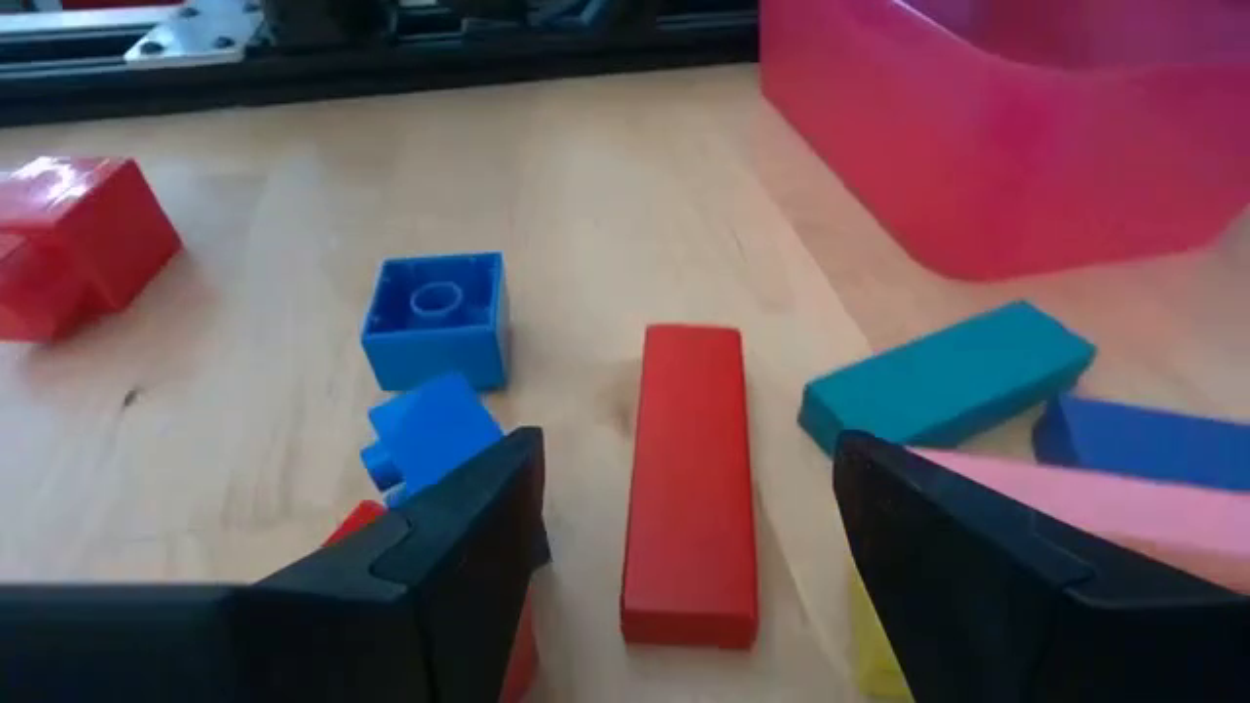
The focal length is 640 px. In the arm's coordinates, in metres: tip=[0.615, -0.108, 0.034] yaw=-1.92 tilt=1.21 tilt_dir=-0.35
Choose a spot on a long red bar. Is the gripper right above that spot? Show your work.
Long red bar: at (688, 479)
Where the gripper would land: (683, 528)
Offset right in the picture ≈ 0.002 m
Offset up in the picture ≈ 0.011 m
Picture right, in the arm's axes = (cos(yaw), sin(yaw)) = (cos(-1.92), sin(-1.92)) = (-0.342, -0.940)
Picture up, in the arm's axes = (-sin(yaw), cos(yaw)) = (0.940, -0.342)
Move = offset right × picture right + offset up × picture up = 0.002 × (-0.342, -0.940) + 0.011 × (0.940, -0.342) = (0.010, -0.006) m
New position = tip + move = (0.615, -0.108) + (0.010, -0.006) = (0.625, -0.114) m
Distance to move = √(0.010² + (-0.006)²) = 0.012 m
Lined up (within 0.02 m)? 0.012 < 0.02, so yes
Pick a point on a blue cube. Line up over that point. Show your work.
Blue cube: at (434, 323)
Where the gripper would land: (683, 528)
Offset right in the picture ≈ -0.059 m
Offset up in the picture ≈ 0.053 m
Picture right, in the arm's axes = (cos(yaw), sin(yaw)) = (cos(-1.92), sin(-1.92)) = (-0.342, -0.940)
Picture up, in the arm's axes = (-sin(yaw), cos(yaw)) = (0.940, -0.342)
Move = offset right × picture right + offset up × picture up = -0.059 × (-0.342, -0.940) + 0.053 × (0.940, -0.342) = (0.070, 0.037) m
New position = tip + move = (0.615, -0.108) + (0.070, 0.037) = (0.685, -0.071) m
Distance to move = √(0.070² + 0.037²) = 0.079 m
Lined up before moving (within 0.02 m)? 0.079 ≥ 0.02, so no
